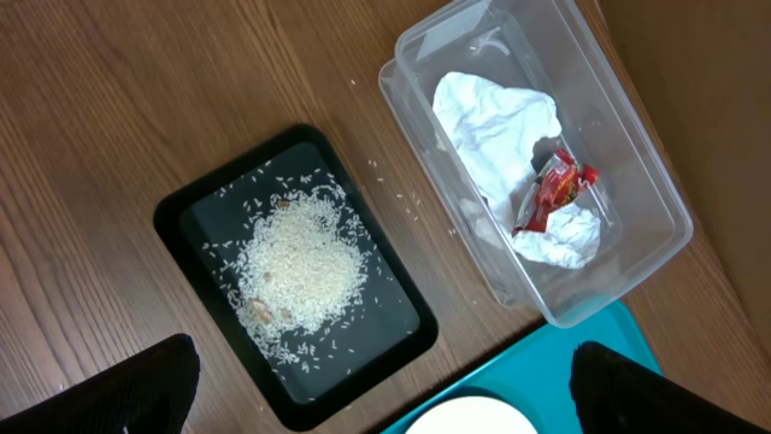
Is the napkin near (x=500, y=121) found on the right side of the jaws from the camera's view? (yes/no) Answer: Yes
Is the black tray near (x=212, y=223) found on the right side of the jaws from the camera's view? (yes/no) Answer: No
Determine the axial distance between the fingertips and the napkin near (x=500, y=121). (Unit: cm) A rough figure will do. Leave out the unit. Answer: 36
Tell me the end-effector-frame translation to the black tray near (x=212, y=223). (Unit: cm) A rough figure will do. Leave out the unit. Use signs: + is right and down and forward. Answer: [-18, 11, 30]
